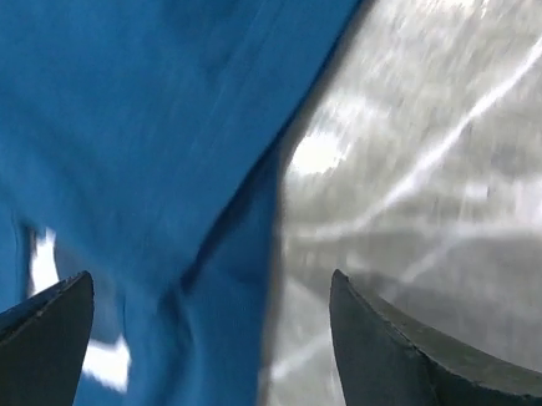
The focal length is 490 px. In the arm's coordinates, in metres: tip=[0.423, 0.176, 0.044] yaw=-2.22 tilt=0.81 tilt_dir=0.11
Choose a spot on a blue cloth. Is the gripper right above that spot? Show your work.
Blue cloth: pixel (105, 77)
Spot straight below the gripper: (250, 262)
Error right in the image ≈ -0.060 m
Error up in the image ≈ 0.059 m
Image right, in the arm's axes = (cos(yaw), sin(yaw)) = (cos(-2.22), sin(-2.22)) = (-0.605, -0.797)
Image up, in the arm's axes = (-sin(yaw), cos(yaw)) = (0.797, -0.605)
Move = error right × image right + error up × image up = -0.060 × (-0.605, -0.797) + 0.059 × (0.797, -0.605) = (0.083, 0.012) m
Target = tip + move = (0.423, 0.176) + (0.083, 0.012) = (0.506, 0.188) m
Length of the move = √(0.083² + 0.012²) = 0.084 m
Lined up (within 0.02 m)? 0.084 ≥ 0.02, so no
